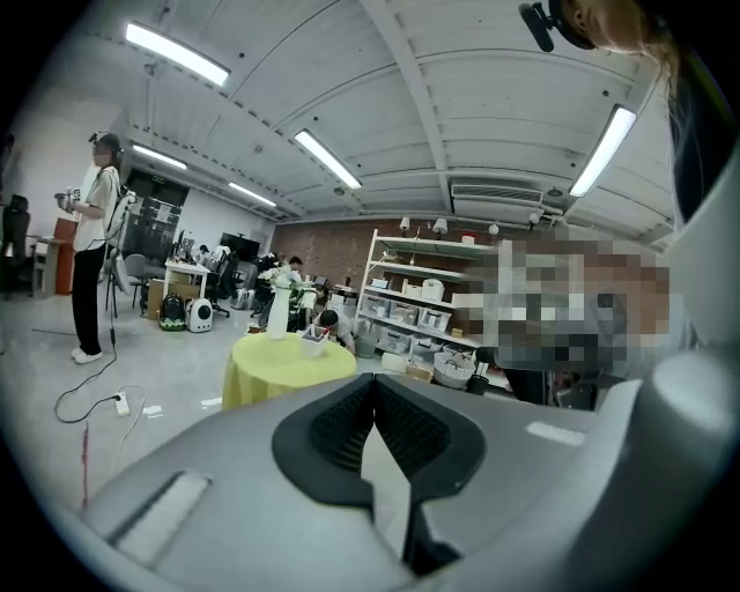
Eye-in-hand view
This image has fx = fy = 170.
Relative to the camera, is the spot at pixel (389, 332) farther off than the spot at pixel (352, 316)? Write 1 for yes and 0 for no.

0

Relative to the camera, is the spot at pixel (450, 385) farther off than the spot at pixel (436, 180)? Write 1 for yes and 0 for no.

0

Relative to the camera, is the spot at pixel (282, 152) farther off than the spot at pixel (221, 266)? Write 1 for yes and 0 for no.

0

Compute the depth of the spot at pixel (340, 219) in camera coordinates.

About 3.89 metres.

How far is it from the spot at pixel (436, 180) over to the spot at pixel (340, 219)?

About 2.33 metres.

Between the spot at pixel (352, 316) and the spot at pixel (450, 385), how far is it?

About 2.08 metres.

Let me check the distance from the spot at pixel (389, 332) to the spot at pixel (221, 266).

About 3.50 metres.

